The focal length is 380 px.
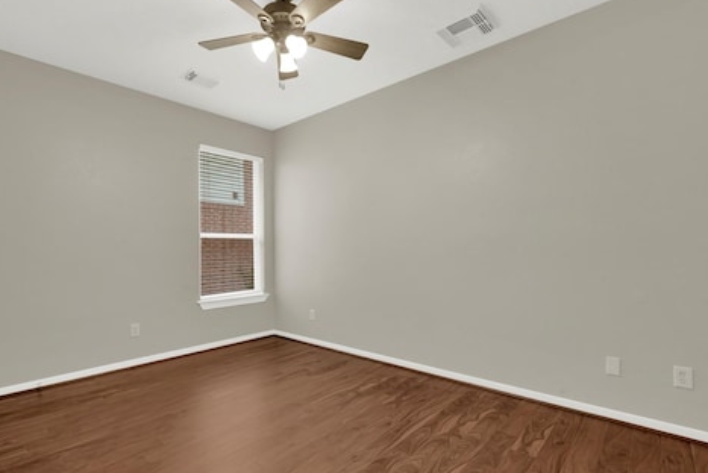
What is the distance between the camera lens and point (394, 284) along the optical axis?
12.1 ft

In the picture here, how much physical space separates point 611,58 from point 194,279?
403cm

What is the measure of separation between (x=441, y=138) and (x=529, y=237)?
1.14 meters

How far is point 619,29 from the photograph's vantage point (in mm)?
2592

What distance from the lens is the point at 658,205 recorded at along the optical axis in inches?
95.2

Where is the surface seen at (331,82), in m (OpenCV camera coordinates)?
(-0.23, -1.44, 3.63)

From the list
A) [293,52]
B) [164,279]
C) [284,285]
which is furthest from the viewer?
[284,285]

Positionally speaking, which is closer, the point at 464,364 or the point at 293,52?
the point at 293,52

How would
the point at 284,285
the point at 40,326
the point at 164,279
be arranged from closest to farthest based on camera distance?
the point at 40,326 → the point at 164,279 → the point at 284,285

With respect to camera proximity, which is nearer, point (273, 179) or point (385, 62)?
point (385, 62)

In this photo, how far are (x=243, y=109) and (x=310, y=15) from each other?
2256 millimetres

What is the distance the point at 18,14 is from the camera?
8.05 ft

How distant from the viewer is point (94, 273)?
327 cm

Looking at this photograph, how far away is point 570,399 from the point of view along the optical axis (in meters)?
2.67

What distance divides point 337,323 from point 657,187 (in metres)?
2.96

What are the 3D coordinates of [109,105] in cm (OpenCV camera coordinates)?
(-229, -121, 344)

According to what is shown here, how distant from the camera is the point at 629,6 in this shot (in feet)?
8.40

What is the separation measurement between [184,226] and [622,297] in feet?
12.7

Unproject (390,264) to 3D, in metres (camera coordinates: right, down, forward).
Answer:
(0.34, 0.29, 3.73)

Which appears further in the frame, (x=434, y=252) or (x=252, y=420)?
(x=434, y=252)

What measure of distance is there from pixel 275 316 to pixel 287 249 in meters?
0.92

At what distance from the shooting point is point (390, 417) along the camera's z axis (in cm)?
251

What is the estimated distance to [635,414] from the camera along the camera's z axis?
244cm
